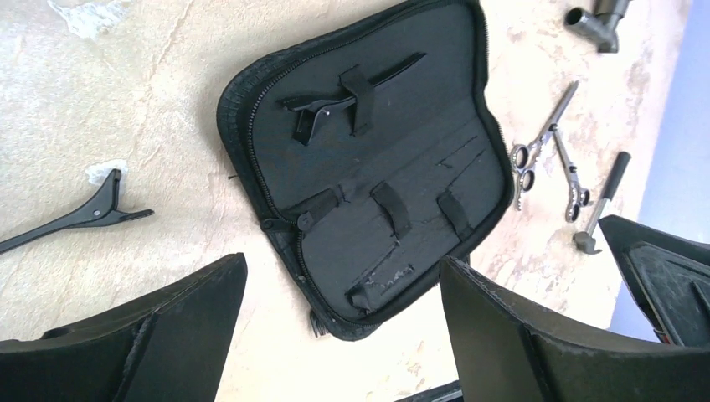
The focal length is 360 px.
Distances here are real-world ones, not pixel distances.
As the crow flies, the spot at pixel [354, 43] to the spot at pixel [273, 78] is 0.060 m.
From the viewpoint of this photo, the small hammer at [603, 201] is 0.512 m away.
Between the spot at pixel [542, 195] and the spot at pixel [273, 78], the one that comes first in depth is the spot at pixel [273, 78].
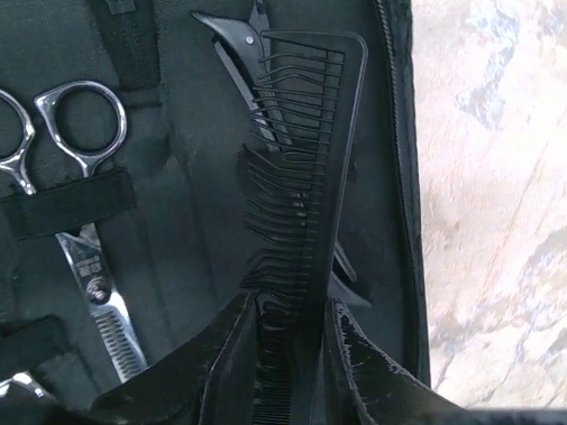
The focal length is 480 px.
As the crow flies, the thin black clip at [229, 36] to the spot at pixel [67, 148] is 0.067 m.
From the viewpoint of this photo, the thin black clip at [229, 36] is 0.156 m away.
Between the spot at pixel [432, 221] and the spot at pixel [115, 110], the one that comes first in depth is the spot at pixel [115, 110].
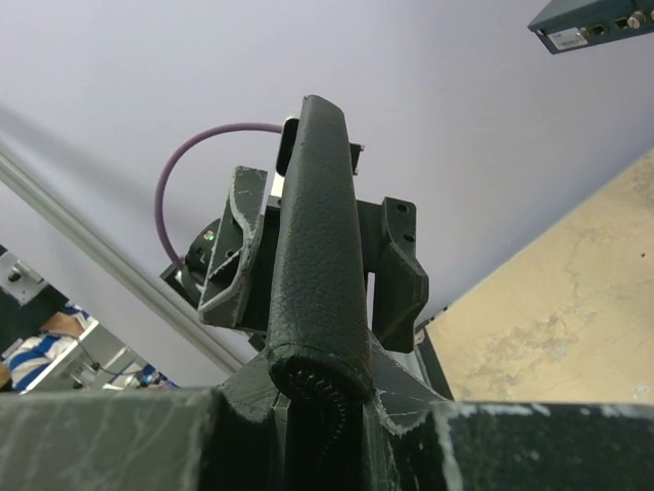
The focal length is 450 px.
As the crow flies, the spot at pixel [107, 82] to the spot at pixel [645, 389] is 0.803 m.
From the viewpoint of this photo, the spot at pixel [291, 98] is 0.700 m away.
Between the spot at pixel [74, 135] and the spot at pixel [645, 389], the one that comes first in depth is the spot at pixel [645, 389].
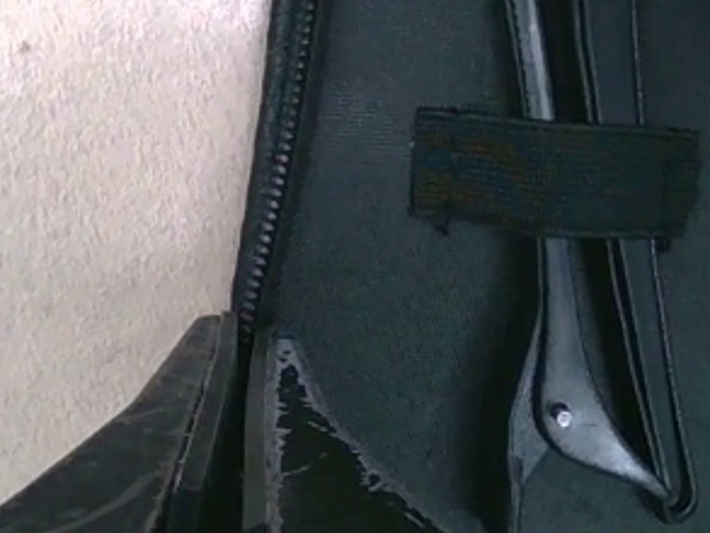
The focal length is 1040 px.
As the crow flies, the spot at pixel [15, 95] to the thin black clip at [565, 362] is 0.093 m.
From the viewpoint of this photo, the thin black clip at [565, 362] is 0.166 m away.
